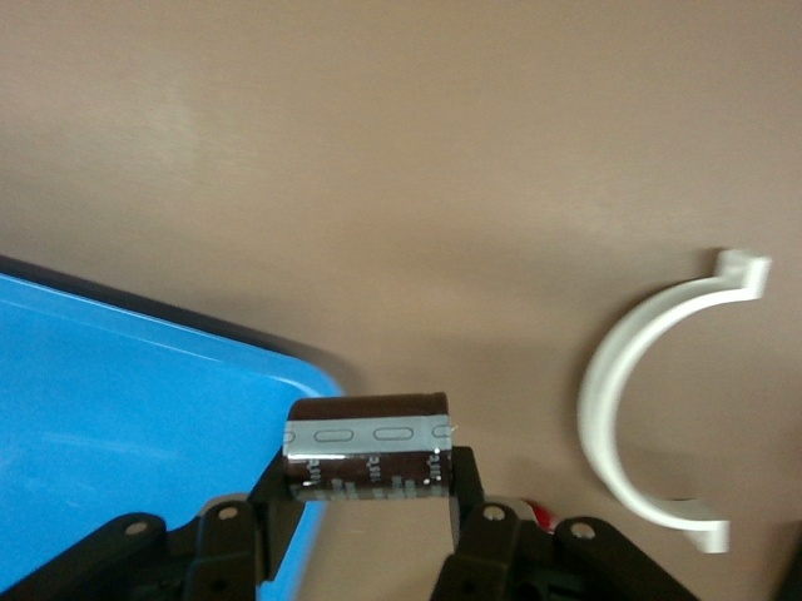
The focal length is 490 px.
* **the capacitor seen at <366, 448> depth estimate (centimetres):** 13.5
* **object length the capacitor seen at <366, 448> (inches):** 1.9
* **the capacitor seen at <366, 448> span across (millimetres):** 29
